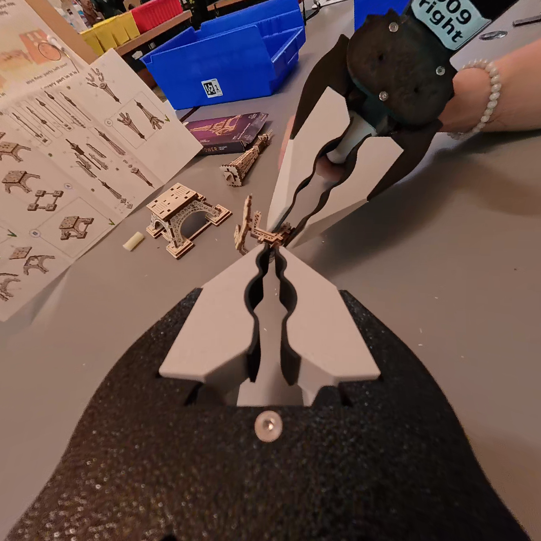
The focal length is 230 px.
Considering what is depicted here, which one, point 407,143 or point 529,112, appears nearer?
point 407,143

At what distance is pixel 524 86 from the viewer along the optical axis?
7.72 inches

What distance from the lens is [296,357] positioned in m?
0.069

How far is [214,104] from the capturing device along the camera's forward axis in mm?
507

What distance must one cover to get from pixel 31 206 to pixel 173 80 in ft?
1.332

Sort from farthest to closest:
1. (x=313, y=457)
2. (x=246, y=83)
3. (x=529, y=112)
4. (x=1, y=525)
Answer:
(x=246, y=83) → (x=529, y=112) → (x=1, y=525) → (x=313, y=457)

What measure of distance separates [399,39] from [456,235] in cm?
14.2

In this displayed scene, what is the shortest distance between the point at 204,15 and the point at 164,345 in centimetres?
399.8

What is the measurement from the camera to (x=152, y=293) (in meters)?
0.231

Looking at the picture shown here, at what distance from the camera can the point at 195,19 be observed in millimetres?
2701

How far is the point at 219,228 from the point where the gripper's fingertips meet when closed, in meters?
0.130

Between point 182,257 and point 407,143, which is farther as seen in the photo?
point 182,257

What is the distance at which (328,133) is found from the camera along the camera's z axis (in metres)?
0.145

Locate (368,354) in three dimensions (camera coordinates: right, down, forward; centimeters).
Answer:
(3.0, 2.6, 7.0)

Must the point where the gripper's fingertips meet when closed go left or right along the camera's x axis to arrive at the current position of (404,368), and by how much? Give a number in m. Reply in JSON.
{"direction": "right", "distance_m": 0.039}

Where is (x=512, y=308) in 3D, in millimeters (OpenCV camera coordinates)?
(155, 24, 145)

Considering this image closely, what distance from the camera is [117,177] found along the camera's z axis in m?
0.316

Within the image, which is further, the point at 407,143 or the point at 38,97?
the point at 38,97

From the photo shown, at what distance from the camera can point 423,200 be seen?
0.696 feet

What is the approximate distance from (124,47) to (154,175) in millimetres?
1727

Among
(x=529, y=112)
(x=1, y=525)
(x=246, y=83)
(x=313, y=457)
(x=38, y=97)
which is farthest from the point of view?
(x=246, y=83)

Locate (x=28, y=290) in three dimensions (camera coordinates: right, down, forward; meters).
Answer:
(-0.269, 0.022, 0.252)

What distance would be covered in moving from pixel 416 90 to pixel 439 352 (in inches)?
6.57

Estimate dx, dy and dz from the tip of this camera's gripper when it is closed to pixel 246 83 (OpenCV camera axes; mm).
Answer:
(-47, -353, 294)

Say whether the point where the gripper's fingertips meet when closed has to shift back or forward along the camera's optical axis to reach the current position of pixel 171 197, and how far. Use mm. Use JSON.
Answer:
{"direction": "forward", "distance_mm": 104}

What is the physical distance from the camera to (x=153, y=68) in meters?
0.478

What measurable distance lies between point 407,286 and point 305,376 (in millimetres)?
138
